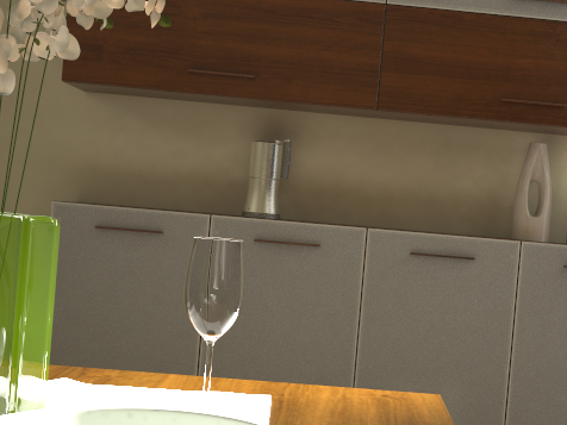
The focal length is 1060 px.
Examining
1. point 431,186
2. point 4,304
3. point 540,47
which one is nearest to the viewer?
point 4,304

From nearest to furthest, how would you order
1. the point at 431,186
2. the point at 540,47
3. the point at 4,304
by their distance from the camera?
the point at 4,304
the point at 540,47
the point at 431,186

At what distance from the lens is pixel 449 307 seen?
3.91m

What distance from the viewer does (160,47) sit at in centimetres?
397

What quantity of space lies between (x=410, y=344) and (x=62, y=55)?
2941mm

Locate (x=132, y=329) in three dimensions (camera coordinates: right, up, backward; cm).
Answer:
(-55, -43, -398)

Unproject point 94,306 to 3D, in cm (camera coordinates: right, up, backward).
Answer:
(-69, -35, -399)

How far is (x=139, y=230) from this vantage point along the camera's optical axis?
13.0ft

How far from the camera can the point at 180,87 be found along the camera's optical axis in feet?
13.0

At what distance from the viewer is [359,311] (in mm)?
3928

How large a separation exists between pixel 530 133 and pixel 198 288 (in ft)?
10.3

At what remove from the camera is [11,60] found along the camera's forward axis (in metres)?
1.16

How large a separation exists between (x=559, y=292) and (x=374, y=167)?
0.91 m

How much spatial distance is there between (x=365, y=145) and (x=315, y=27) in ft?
1.87

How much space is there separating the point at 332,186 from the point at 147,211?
30.1 inches

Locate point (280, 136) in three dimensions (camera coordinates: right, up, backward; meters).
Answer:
(-0.01, 0.31, -4.29)

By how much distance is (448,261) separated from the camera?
3.91 meters

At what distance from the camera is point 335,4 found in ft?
12.9

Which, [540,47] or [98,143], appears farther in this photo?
[98,143]

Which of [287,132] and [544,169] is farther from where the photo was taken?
[287,132]

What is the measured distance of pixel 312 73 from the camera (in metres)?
3.94

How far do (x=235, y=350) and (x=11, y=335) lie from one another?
115 inches

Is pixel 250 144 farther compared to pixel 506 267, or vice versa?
pixel 250 144
